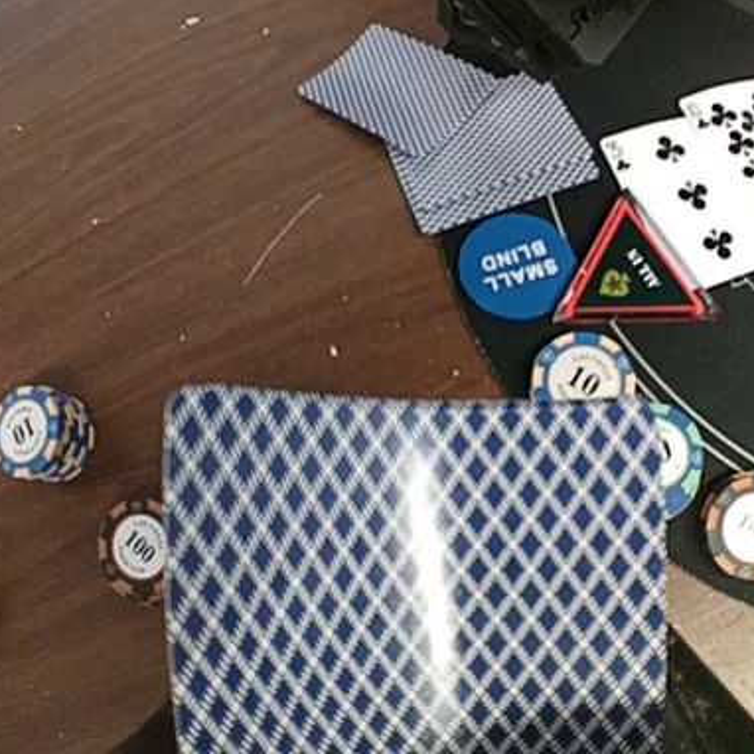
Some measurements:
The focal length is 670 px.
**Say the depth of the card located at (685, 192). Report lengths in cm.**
approx. 28.7 cm

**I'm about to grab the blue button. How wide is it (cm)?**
approx. 4.8 cm

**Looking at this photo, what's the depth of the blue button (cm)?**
approx. 27.9 cm

